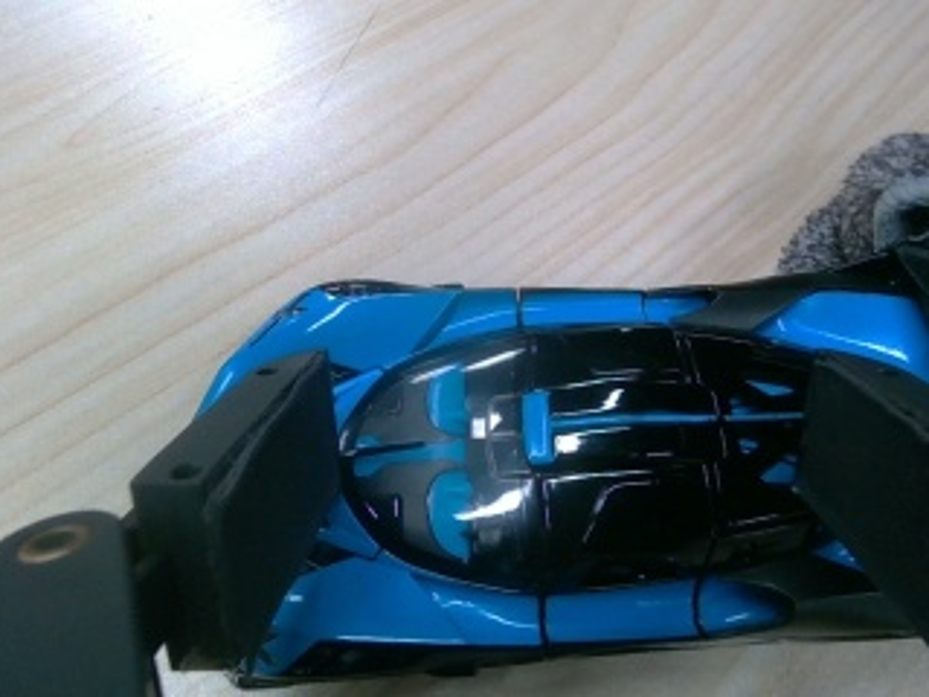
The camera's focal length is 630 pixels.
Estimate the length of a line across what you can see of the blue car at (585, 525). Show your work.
Physical size ≈ 6.1 cm
Endpoints: (571, 292), (593, 651)
Size in the image = sqrt((593 - 571)^2 + (651 - 292)^2) = 360 px
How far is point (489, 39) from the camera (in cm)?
18.6
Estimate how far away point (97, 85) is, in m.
0.167
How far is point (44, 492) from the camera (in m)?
0.121
